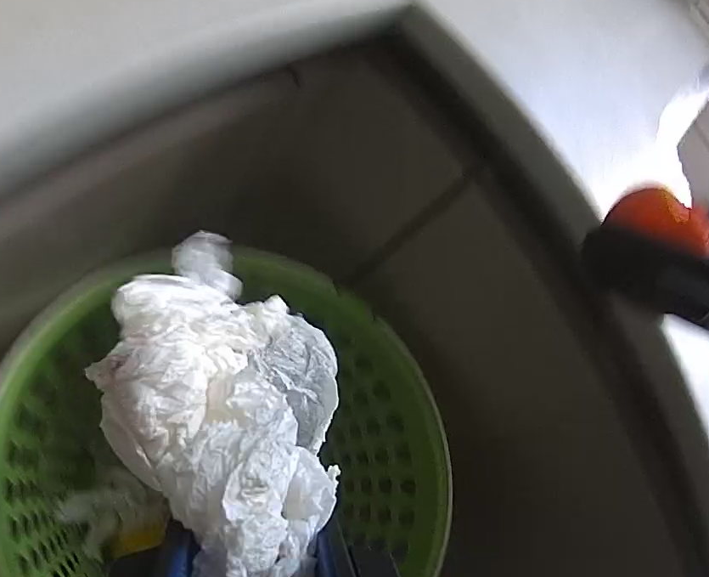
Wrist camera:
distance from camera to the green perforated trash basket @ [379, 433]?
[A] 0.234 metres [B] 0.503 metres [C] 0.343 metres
[C] 0.343 metres
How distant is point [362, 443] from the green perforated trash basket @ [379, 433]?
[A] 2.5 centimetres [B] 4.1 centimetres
[A] 2.5 centimetres
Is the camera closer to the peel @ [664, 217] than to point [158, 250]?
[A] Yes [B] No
[A] Yes
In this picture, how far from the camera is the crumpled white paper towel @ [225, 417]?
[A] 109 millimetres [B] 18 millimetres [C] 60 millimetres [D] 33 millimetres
[A] 109 millimetres
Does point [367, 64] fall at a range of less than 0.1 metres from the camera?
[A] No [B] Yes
[A] No
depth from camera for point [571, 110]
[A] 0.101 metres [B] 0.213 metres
[B] 0.213 metres
